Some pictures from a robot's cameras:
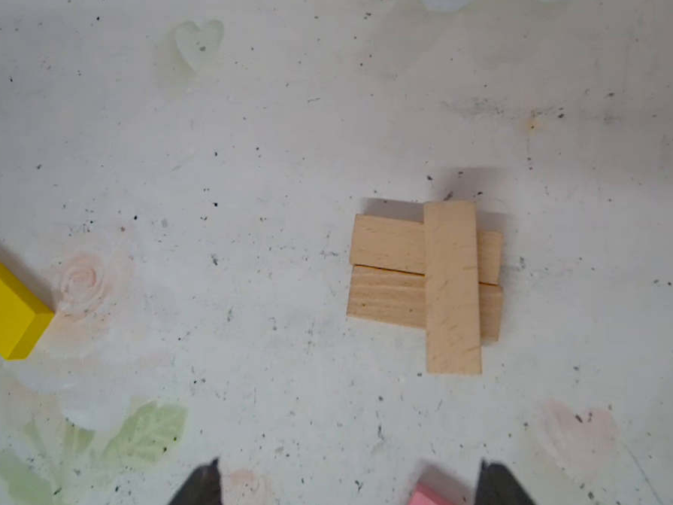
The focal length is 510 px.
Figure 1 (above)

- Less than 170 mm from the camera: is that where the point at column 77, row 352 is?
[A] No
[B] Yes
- [A] No
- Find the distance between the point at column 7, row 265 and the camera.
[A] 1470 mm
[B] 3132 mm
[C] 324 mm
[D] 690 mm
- [C] 324 mm
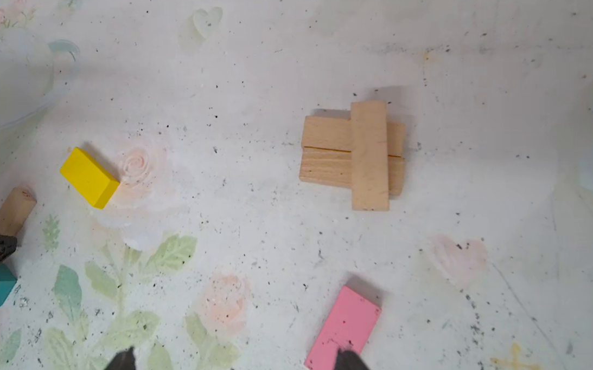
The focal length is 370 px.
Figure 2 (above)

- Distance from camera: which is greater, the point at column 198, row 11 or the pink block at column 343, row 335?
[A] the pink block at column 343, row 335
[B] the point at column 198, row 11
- [B] the point at column 198, row 11
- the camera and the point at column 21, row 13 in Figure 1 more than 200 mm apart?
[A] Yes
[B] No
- [A] Yes
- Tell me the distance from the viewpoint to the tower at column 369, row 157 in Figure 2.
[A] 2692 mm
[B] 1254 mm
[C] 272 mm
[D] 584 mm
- [C] 272 mm
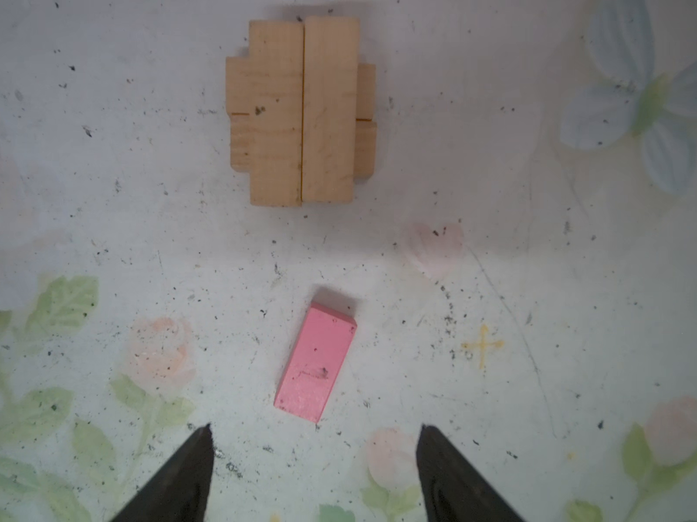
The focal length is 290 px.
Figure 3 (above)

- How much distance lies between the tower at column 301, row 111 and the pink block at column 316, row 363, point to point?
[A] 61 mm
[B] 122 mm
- [B] 122 mm
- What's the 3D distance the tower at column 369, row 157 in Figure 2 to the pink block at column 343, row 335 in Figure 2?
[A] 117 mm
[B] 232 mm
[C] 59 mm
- [A] 117 mm
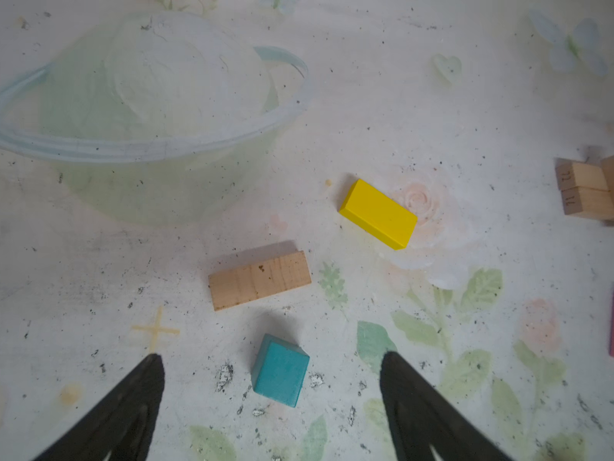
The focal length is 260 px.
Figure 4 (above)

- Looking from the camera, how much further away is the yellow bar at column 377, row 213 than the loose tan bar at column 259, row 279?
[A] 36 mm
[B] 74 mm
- [A] 36 mm
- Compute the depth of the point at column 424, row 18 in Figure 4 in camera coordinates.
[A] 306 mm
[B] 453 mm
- [A] 306 mm
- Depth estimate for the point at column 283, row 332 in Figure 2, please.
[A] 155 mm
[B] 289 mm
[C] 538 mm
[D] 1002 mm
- [B] 289 mm
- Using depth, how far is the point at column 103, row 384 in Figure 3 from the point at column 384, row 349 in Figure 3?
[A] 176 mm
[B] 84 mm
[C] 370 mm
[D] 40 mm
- [A] 176 mm
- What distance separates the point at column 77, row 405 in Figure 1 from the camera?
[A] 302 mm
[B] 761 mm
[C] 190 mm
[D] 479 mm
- [A] 302 mm
